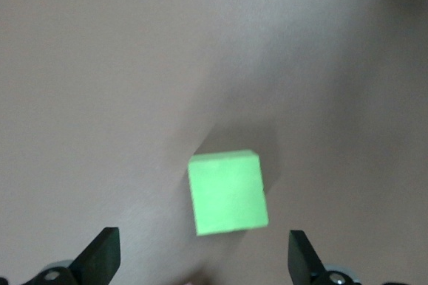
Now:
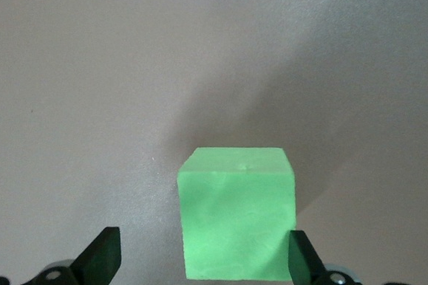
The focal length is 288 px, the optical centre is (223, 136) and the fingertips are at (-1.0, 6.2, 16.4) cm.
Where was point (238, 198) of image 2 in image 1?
[227, 175]
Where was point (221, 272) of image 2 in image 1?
[220, 226]
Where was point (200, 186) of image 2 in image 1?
[203, 170]
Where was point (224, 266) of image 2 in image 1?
[222, 222]
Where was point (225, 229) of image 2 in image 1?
[221, 196]
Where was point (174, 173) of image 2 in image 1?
[174, 176]
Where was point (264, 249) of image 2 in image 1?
[246, 206]
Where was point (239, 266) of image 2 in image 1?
[231, 221]
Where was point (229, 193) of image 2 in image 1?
[221, 173]
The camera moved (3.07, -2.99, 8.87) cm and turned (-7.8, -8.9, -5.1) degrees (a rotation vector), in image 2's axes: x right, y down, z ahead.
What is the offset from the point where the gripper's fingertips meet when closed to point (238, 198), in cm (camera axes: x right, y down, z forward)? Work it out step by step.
Same point in image 1: (227, 175)
Lens distortion: small
Without the rotation = (227, 175) rotated by (7.8, 8.9, 5.1) degrees = (270, 138)
Disparity in y = 138 - 198 = -60 px
Pixels from centre = 138 - 136 = 2 px
Depth = (focal length * move down - pixels from centre * move ahead) / disparity = (288 * (-2.99) - 2 * 8.87) / (-60) = (-861.12 - 17.74) / (-60) = -878.86 / (-60) = 14.6 cm
Right of the camera = (x - centre x) * depth / focal length = (238 - 223) * 14.6 / 288 = 0.8 cm
Down from the camera = (y - centre y) * depth / focal length = (198 - 136) * 14.6 / 288 = 3.1 cm
From the fingertips = (right, down, depth) - fingertips = (0.8, 3.1, 14.6) - (-1.0, 6.2, 16.4) = (1.8, -3.1, -1.8) cm
Between the fingers? no
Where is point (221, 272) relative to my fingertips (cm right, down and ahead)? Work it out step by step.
Same point in image 1: (220, 226)
Lens distortion: small
Without the rotation = (220, 226) rotated by (7.8, 8.9, 5.1) degrees = (258, 186)
Disparity in y = 186 - 272 = -86 px
Pixels from centre = 186 - 136 = 50 px
Depth = (focal length * move down - pixels from centre * move ahead) / disparity = (288 * (-2.99) - 50 * 8.87) / (-86) = (-861.12 - 443.5) / (-86) = -1304.62 / (-86) = 15.2 cm
Right of the camera = (x - centre x) * depth / focal length = (221 - 223) * 15.2 / 288 = -0.1 cm
Down from the camera = (y - centre y) * depth / focal length = (272 - 136) * 15.2 / 288 = 7.2 cm
From the fingertips = (right, down, depth) - fingertips = (-0.1, 7.2, 15.2) - (-1.0, 6.2, 16.4) = (0.9, 1.0, -1.2) cm
Between the fingers? yes
